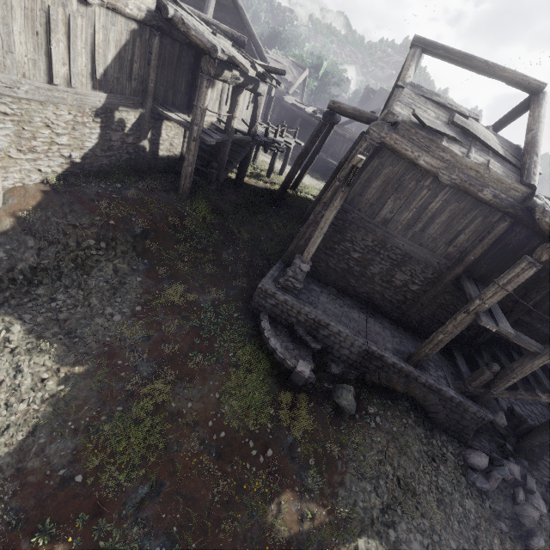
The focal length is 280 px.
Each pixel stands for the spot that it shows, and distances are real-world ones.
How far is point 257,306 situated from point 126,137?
7687 mm

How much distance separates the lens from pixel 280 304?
9.13 m

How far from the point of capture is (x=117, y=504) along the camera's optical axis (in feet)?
17.2

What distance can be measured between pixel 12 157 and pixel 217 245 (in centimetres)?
637

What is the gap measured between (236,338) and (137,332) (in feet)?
9.30

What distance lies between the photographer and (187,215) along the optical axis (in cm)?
1088

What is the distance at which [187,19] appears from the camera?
8.61 meters

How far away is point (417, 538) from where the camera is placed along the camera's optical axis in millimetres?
6762

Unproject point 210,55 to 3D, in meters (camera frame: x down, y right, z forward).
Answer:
(-6.98, -2.06, 8.74)

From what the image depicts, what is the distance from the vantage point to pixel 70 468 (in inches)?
209

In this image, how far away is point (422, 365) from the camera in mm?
9320

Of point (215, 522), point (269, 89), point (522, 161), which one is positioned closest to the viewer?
point (215, 522)

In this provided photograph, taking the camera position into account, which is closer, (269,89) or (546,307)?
(546,307)

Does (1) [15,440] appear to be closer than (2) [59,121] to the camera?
Yes

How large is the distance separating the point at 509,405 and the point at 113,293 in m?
13.6

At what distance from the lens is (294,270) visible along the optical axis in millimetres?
8977

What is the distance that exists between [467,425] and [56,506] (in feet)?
35.3

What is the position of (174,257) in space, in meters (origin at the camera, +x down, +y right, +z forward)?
(-0.63, -3.59, 9.87)

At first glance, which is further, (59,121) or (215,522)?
(59,121)

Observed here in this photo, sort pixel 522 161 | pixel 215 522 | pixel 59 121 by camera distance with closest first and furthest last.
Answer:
pixel 215 522
pixel 59 121
pixel 522 161

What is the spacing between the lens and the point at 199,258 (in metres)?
10.4

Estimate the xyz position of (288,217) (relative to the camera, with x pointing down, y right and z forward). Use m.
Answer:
(-3.15, 0.73, 15.15)

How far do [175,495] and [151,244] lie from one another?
706cm
